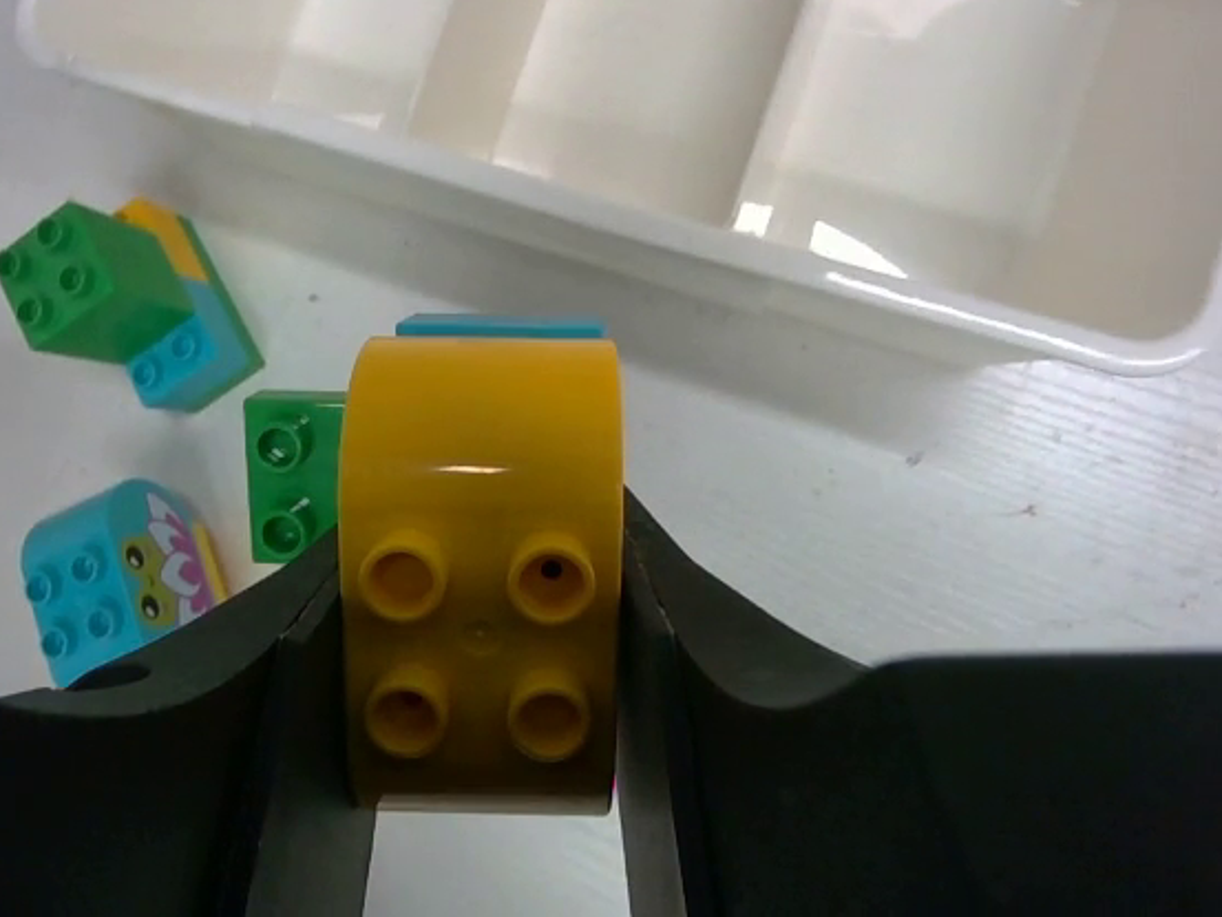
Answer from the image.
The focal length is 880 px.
The green lego at (93, 288) is placed, relative to the yellow brick at (480, 443), to the left in this shot.
For the green lego at (93, 288) to get to the white tray at (909, 100), it must be dragged across the image to the right.
Along the camera's depth axis, the green lego at (93, 288) relative to the yellow brick at (480, 443) is farther.
Pushing the white tray at (909, 100) to the yellow brick at (480, 443) moves it, in depth from the camera, closer
